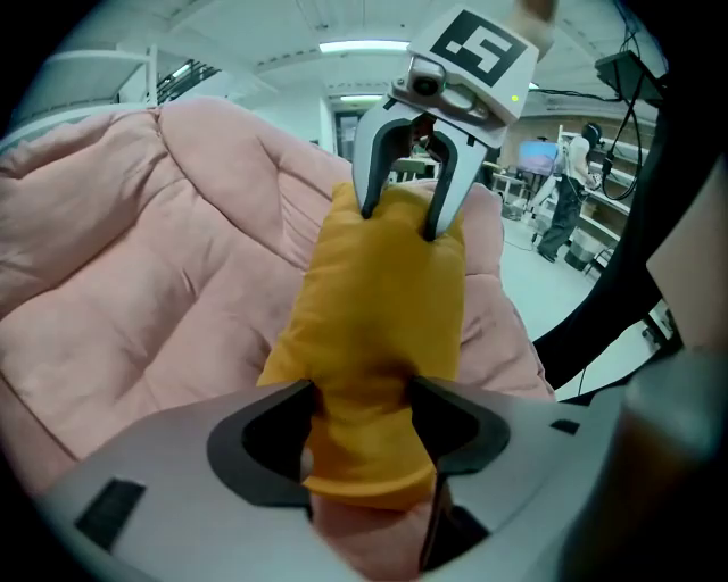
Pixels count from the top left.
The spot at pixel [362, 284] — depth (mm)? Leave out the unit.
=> 111
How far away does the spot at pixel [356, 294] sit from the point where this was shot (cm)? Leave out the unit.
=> 10.9
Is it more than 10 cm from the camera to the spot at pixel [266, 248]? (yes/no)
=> Yes.
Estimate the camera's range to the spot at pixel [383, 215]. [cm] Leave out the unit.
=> 13.6
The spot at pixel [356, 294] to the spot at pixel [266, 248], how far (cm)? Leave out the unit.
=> 22.3
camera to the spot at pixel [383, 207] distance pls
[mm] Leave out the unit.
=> 142
